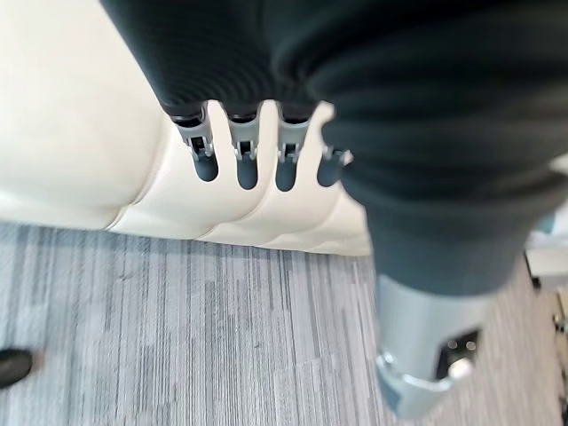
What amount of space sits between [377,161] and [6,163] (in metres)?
0.40

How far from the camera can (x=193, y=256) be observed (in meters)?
0.72

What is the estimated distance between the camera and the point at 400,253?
64 millimetres

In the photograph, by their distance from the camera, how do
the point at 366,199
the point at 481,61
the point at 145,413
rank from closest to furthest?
the point at 481,61
the point at 366,199
the point at 145,413

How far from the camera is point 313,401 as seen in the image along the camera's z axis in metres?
0.92

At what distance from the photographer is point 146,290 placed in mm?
638

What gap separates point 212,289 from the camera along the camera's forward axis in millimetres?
745

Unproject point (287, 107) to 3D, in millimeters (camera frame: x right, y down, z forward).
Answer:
(-1, -59, 135)

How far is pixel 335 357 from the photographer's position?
1029 mm

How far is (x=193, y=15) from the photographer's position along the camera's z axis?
53 millimetres

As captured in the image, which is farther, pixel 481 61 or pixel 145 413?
pixel 145 413

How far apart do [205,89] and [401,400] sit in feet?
0.47

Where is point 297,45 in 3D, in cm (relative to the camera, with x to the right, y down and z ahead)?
(0.1, -3.2, 4.9)

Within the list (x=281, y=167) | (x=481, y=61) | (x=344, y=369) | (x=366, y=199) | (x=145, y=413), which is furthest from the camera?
(x=344, y=369)

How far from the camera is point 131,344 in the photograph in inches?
23.54

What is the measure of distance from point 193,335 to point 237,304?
141 millimetres

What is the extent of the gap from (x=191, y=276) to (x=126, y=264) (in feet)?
0.50

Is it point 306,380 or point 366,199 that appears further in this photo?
point 306,380

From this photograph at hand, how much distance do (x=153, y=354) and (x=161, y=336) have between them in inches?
1.52

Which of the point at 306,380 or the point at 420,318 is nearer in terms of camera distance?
the point at 420,318

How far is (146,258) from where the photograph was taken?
2.121 feet

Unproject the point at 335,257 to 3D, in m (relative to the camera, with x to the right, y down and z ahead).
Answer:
(0.181, 0.116, 1.118)

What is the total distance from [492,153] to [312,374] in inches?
40.30
